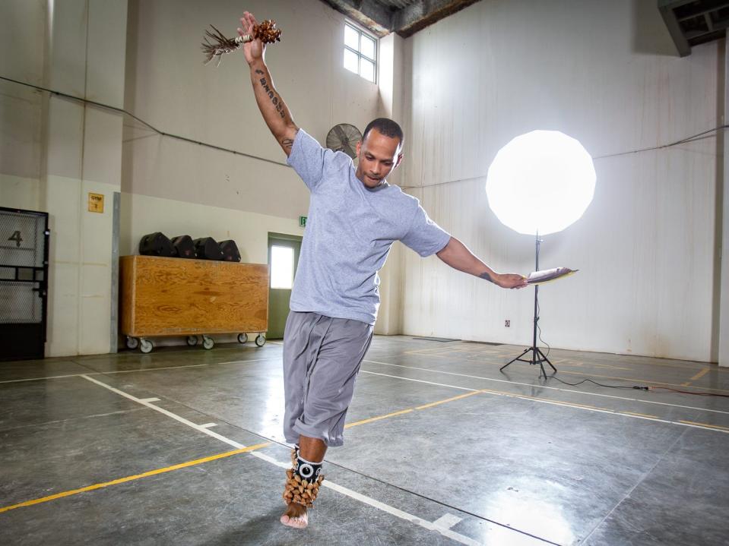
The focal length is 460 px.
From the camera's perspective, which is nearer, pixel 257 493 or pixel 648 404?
pixel 257 493

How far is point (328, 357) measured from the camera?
1834 millimetres

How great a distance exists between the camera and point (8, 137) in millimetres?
6117

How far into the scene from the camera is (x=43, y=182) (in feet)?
20.5

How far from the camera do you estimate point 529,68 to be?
9323 millimetres

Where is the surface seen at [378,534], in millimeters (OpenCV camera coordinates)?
(55, 994, 1758)

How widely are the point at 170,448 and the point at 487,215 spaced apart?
8.25 meters

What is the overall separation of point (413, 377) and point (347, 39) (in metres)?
8.73

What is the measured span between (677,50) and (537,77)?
2378 mm

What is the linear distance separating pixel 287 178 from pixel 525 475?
800cm

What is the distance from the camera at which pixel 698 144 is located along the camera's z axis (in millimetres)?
7294

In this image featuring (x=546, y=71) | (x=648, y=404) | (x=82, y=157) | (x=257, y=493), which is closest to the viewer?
(x=257, y=493)

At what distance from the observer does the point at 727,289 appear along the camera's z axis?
6.75 m

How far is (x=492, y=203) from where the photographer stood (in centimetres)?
579

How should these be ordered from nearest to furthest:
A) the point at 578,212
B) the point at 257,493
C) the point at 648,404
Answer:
the point at 257,493
the point at 648,404
the point at 578,212

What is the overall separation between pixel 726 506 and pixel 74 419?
3.80 m

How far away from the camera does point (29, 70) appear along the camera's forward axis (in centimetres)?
629

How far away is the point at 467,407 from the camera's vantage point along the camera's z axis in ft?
12.7

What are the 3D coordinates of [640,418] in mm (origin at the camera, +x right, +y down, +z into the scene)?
(2166, 1146, 3643)

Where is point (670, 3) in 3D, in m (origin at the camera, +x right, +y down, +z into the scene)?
(4.20, -3.71, 6.37)

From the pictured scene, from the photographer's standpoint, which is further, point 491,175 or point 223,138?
point 223,138

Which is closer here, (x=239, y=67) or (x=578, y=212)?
(x=578, y=212)

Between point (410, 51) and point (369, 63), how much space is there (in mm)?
1117
